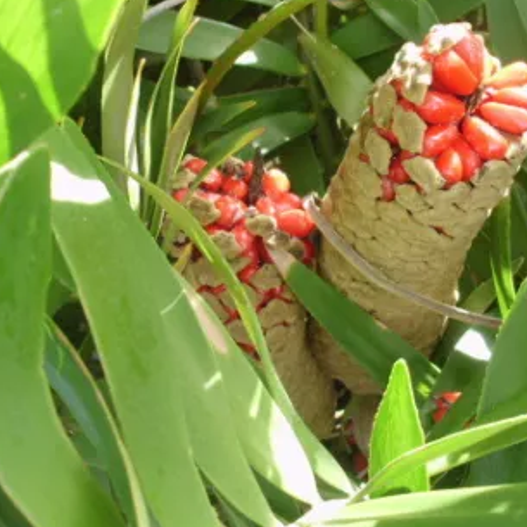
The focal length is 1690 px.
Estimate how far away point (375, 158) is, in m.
0.52
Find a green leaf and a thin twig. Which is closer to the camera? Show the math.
Green leaf: pixel (237, 355), depth ≈ 48.2 cm
Thin twig: pixel (386, 280), depth ≈ 56.0 cm
Compare the depths: 48.2 < 56.0
Closer: green leaf
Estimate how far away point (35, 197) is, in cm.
38.7
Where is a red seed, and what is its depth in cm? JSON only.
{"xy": [522, 99], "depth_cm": 51.5}
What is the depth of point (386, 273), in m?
0.56
